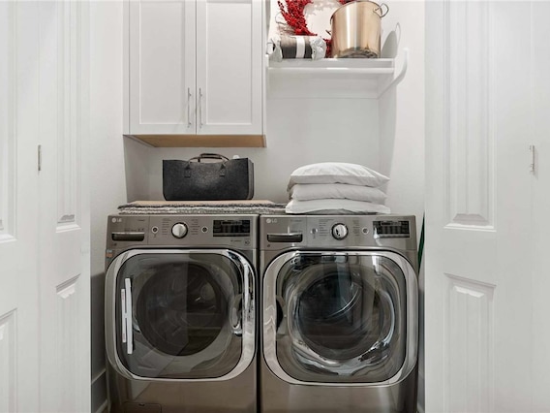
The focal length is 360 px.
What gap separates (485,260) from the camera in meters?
0.90

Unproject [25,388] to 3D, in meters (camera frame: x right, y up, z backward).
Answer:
(-0.54, -0.40, -0.80)

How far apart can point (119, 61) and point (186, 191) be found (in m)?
0.73

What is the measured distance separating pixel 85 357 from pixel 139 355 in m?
0.41

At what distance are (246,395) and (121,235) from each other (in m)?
0.82

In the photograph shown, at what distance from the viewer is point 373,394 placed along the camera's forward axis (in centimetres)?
144

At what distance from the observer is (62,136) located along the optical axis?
0.94 meters

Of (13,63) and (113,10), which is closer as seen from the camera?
(13,63)

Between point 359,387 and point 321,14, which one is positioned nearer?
point 359,387

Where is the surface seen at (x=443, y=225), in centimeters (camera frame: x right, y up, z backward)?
(49, -5, -103)

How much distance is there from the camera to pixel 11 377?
75 cm

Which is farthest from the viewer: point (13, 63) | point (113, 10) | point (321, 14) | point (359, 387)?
point (321, 14)

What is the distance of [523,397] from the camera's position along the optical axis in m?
0.82

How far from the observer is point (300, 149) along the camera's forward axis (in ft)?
7.24

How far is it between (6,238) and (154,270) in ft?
2.52

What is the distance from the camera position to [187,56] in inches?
70.5

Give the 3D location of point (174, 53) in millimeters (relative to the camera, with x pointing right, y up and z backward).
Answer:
(-496, 757, -1797)

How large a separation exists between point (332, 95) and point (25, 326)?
1.91 metres

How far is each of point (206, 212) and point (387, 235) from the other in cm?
76

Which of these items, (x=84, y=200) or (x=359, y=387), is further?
(x=359, y=387)

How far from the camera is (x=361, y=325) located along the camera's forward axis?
146 centimetres

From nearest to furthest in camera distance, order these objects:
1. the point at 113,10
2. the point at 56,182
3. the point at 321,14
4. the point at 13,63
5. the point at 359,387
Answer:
the point at 13,63 < the point at 56,182 < the point at 359,387 < the point at 113,10 < the point at 321,14

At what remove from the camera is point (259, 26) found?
1785 mm
